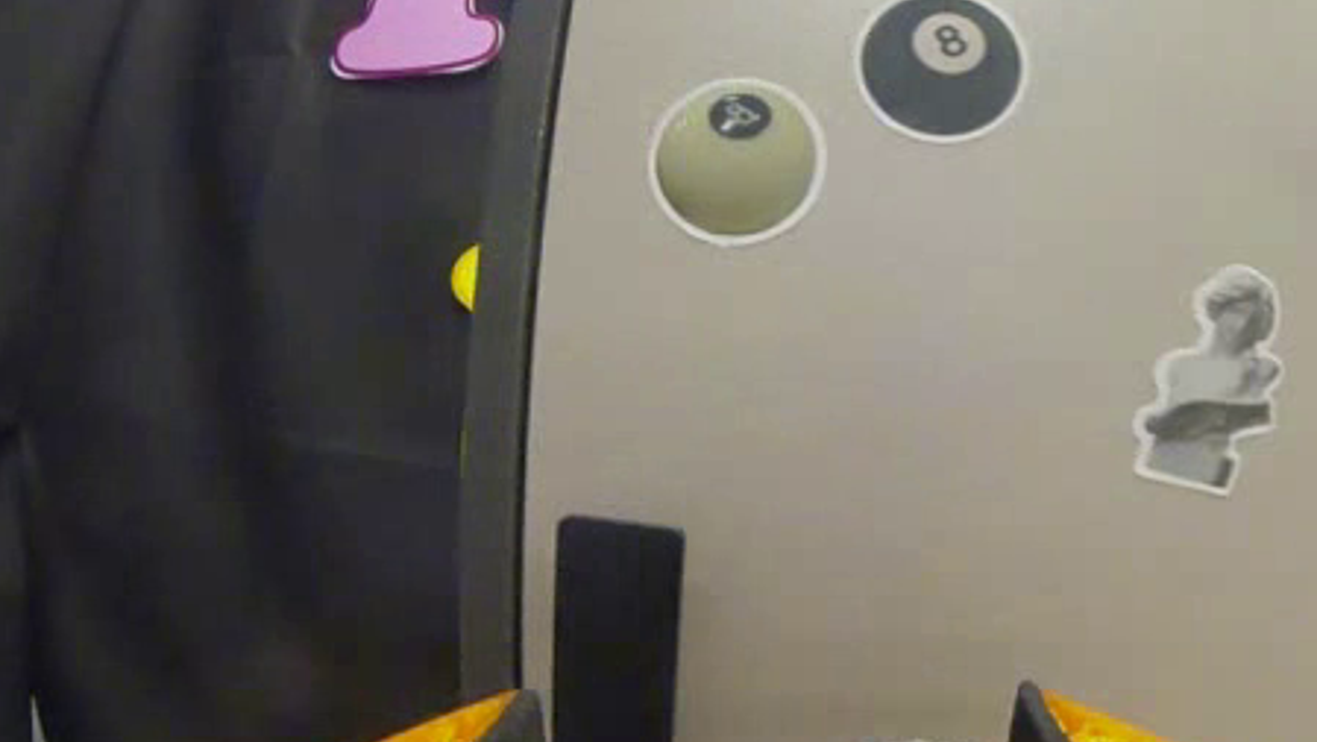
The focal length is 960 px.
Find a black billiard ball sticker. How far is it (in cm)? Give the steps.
Pixel: (943, 60)
Edges: (857, 65), (1025, 65)
Apparent size = 1025 - 857 = 168 px
True size ≈ 4.4 cm
Distance from the camera = focal length × true size / apparent size = 960 × 4.4 / 168 = 25.1 cm
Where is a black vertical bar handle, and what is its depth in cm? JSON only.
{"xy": [617, 558], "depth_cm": 23.5}
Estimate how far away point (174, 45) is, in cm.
81.0
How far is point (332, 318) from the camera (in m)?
0.756
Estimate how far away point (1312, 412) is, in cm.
22.6
